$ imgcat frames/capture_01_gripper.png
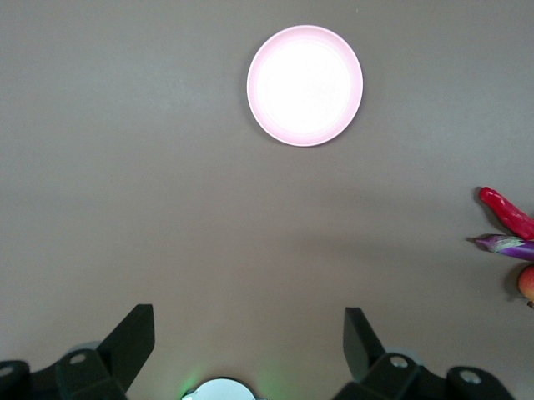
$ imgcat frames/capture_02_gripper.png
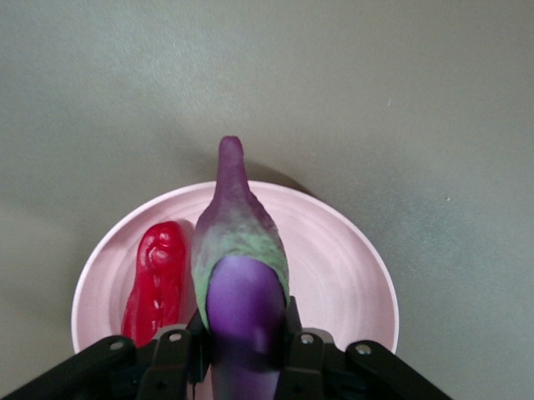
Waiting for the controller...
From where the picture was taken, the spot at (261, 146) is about 20 cm away.
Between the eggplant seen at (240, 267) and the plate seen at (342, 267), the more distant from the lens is the plate.
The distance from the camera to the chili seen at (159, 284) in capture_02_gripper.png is 18 cm.
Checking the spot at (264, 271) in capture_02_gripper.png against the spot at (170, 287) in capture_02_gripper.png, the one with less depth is the spot at (264, 271) in capture_02_gripper.png.
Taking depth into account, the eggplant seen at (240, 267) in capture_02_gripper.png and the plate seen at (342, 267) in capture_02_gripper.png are 11 cm apart.
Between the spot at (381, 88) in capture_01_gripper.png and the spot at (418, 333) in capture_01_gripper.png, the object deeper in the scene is the spot at (418, 333) in capture_01_gripper.png.
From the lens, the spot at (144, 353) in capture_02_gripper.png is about 11 cm away.
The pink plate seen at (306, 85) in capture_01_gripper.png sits 57 cm from the camera.
